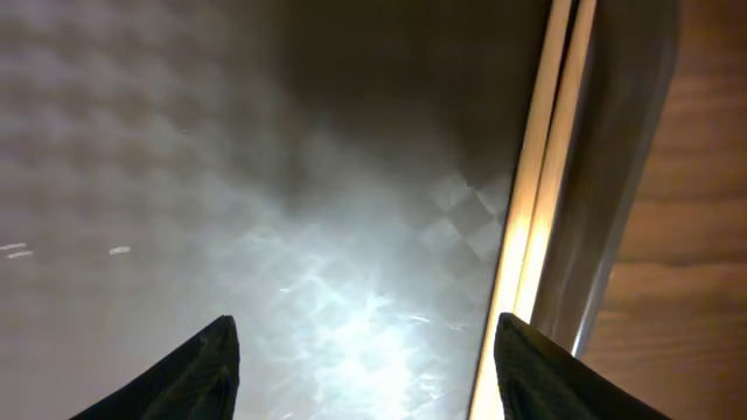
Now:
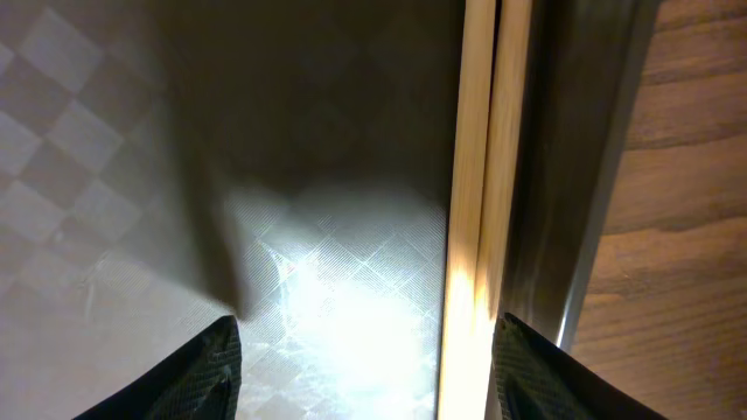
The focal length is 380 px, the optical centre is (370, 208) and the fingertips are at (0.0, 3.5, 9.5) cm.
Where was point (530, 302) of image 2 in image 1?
[557, 311]
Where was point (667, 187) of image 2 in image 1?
[670, 232]
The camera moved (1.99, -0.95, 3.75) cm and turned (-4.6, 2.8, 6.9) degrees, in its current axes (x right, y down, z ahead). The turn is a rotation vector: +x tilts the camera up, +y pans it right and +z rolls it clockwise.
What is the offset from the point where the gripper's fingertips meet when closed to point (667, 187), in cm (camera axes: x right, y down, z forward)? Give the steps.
Match in image 1: (670, 232)
Lens distortion: small, but the parallax is too slight for a reliable depth
Depth by eye ≈ 10.4 cm
Right of the camera = (x - centre x) * depth / focal length = (667 - 370) * 10.4 / 380 = 8.1 cm
Down from the camera = (y - centre y) * depth / focal length = (187 - 208) * 10.4 / 380 = -0.6 cm
Offset = (right, down, depth) - fingertips = (8.1, -0.6, 10.4) - (0.0, 3.5, 9.5) = (8.1, -4.1, 0.9) cm
Between the fingers? no
